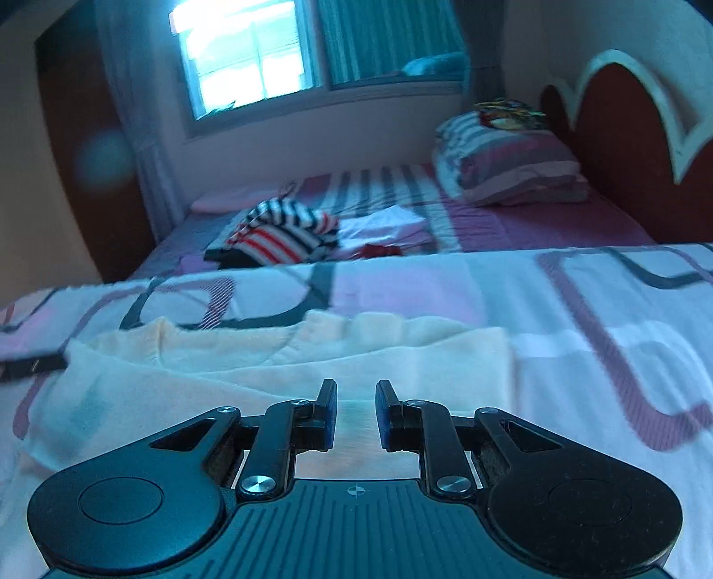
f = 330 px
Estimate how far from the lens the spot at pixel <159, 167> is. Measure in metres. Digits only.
1.54
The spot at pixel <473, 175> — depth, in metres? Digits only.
1.05
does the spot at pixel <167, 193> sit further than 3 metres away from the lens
Nope
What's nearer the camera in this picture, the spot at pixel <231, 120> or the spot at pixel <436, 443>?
spot at pixel <436, 443>
